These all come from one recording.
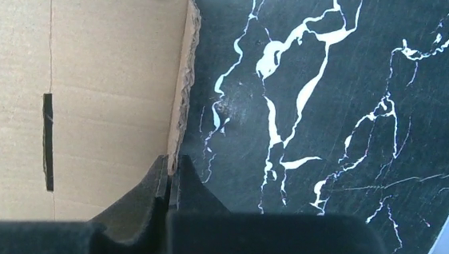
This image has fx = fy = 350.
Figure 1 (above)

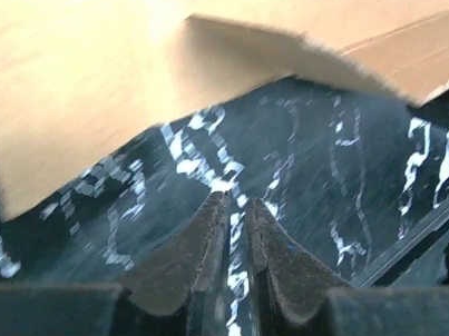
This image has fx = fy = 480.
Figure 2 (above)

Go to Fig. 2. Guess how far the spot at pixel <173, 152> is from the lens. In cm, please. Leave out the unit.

17.4

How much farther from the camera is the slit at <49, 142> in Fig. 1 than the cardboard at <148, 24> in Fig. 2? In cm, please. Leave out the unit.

3.3

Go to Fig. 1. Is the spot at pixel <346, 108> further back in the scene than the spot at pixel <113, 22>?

yes

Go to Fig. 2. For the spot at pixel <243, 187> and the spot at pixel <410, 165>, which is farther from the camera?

spot at pixel <410, 165>

